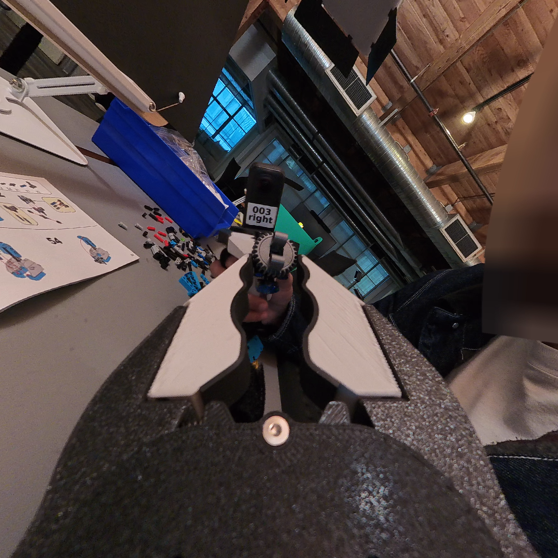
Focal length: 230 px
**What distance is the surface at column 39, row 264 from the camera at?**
about 17.0 centimeters

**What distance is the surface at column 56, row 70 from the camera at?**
about 296.6 centimeters

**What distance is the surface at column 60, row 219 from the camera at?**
about 23.2 centimeters

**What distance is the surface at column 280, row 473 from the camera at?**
about 4.5 centimeters

